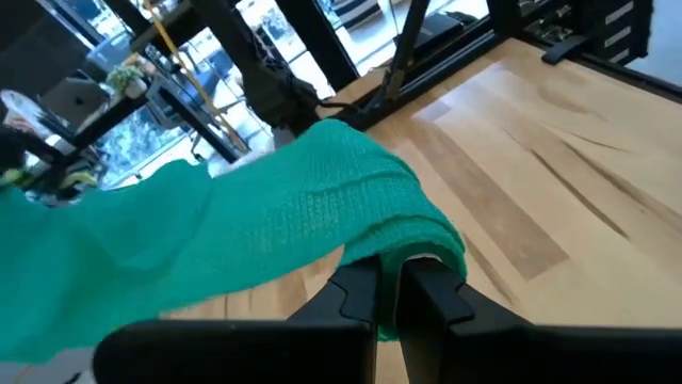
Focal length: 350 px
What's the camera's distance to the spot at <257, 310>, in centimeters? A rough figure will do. 47 cm
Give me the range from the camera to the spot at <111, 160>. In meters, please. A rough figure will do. 3.14 m
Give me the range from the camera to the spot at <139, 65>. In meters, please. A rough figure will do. 1.80 m
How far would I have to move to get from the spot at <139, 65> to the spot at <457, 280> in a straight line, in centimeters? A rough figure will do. 216 cm
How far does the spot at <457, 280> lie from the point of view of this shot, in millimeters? 74 mm
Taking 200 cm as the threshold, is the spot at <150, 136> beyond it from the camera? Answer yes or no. Yes
